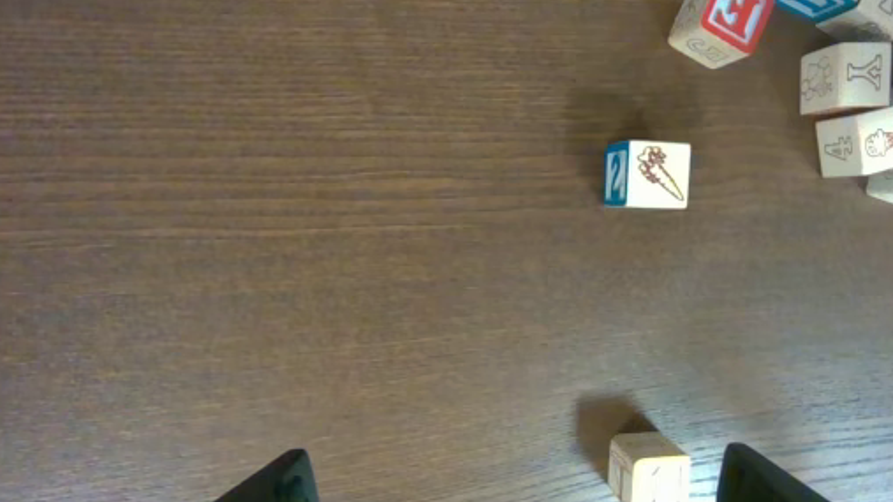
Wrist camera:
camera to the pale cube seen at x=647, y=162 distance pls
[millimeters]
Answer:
Approximately 257 mm.
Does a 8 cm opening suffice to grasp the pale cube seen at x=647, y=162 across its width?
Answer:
yes
